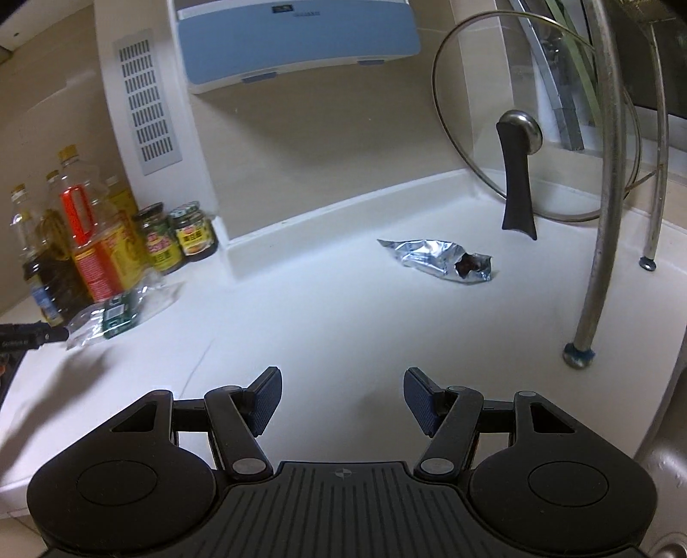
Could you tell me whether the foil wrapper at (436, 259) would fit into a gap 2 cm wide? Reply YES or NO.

NO

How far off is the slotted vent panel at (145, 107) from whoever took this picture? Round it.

44 cm

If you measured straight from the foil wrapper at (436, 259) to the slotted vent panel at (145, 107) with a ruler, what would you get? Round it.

58 cm

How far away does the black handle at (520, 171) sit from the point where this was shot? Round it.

35 cm

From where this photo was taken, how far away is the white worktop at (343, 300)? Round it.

35 cm

